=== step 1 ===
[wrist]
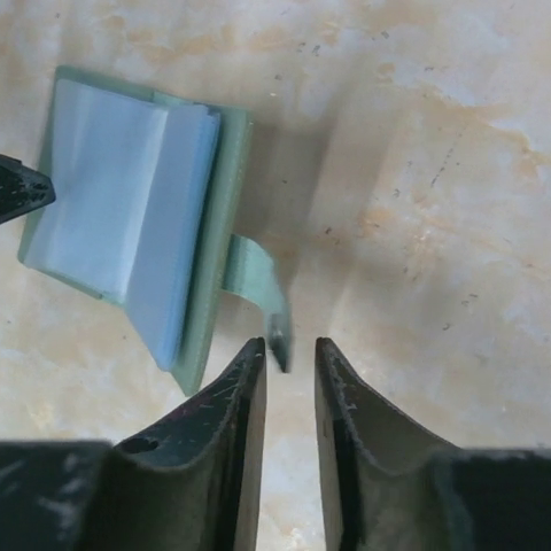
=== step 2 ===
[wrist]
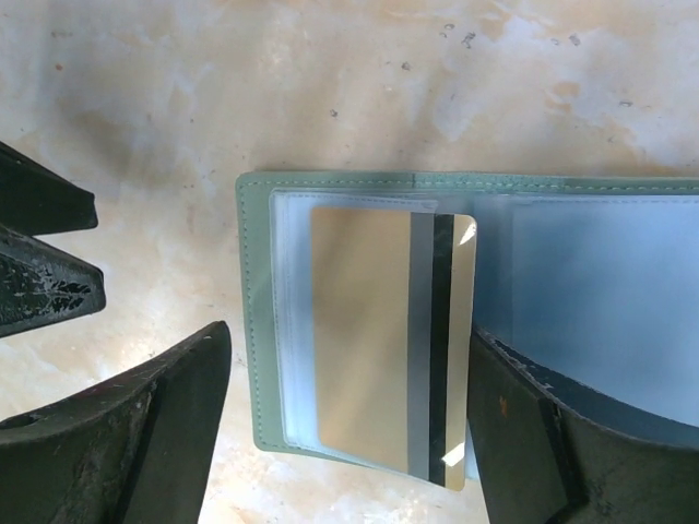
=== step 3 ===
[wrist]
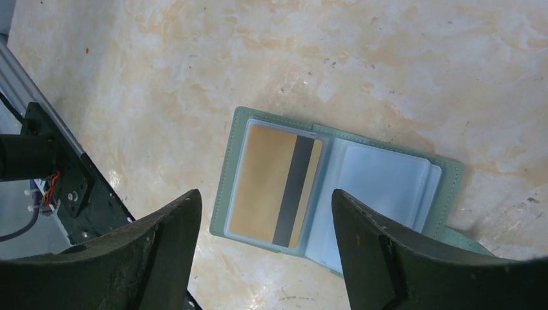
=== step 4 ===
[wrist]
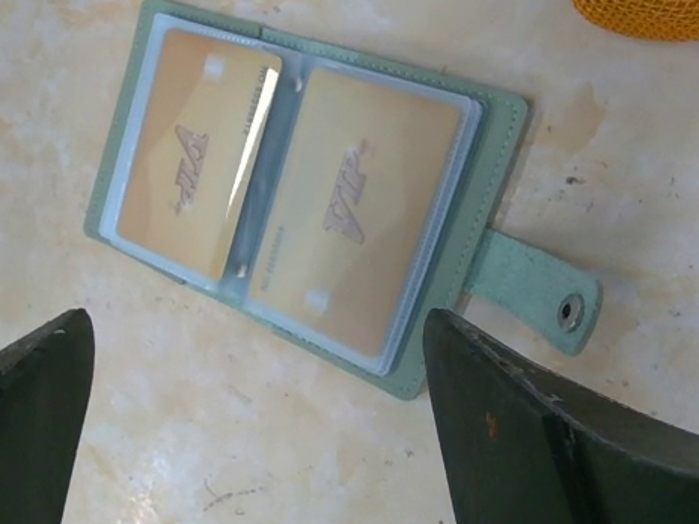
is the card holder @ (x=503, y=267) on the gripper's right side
Yes.
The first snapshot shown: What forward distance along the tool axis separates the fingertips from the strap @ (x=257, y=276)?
~3.4 centimetres.
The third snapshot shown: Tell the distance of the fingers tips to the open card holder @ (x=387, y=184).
~8.3 centimetres.
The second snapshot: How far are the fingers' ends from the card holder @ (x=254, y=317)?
~3.9 centimetres.
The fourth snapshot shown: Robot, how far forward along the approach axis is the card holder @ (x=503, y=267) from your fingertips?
~4.3 centimetres.
